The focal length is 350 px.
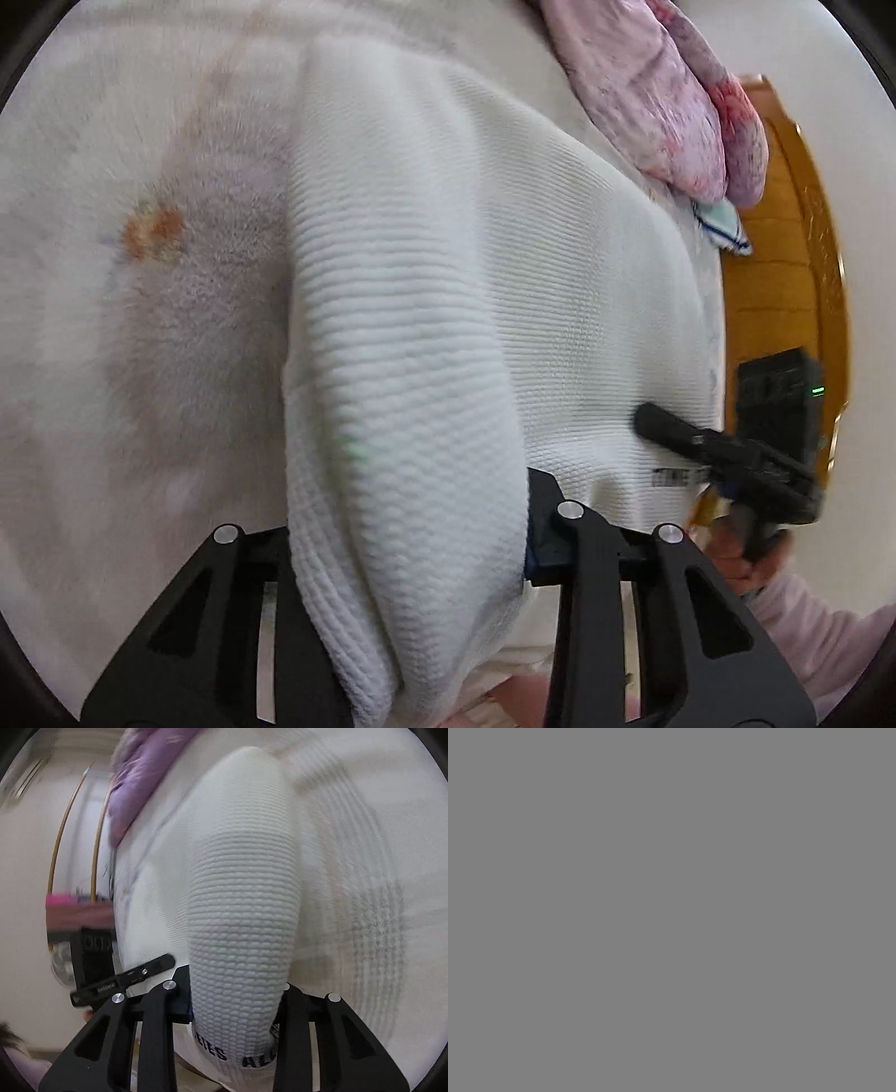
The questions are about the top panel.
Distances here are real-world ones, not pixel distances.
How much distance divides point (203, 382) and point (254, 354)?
0.037 m

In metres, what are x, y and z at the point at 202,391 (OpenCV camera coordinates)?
(-0.142, 0.017, 0.160)

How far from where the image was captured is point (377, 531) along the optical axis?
6.6cm

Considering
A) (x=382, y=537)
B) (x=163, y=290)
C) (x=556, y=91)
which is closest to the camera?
(x=382, y=537)

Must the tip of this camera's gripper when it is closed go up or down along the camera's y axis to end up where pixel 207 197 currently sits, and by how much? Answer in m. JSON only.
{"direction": "up", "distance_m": 0.135}

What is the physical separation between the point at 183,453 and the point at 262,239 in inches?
5.35

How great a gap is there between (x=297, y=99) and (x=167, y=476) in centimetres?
26.9

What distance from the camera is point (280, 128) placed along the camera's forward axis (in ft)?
0.571

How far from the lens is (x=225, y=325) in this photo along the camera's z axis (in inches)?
6.64

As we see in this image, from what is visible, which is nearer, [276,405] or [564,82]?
[276,405]

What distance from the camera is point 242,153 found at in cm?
16.1

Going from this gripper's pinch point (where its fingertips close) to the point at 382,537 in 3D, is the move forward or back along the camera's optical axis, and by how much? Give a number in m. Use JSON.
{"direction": "back", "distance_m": 0.065}

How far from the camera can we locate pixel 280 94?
6.79 inches

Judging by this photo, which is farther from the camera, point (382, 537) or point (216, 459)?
point (216, 459)

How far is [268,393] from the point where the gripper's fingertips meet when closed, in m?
0.121

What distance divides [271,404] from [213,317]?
0.206 ft

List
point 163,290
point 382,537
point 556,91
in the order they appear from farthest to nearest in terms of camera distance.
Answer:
point 556,91 → point 163,290 → point 382,537

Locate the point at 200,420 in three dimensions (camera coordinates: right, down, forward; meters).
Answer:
(-0.144, 0.034, 0.159)

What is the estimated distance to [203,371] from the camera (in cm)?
16.1

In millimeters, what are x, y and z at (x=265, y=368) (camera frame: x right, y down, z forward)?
(-109, 4, 183)

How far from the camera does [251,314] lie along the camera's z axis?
178 millimetres

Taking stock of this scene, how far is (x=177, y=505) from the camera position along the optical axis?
145mm

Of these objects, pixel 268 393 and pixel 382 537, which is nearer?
pixel 382 537

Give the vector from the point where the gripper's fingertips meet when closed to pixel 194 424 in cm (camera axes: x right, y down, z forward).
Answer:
(-14.7, 0.1, 2.5)

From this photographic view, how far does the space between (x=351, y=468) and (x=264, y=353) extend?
148 millimetres

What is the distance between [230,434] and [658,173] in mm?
673

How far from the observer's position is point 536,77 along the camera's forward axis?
12.50 inches
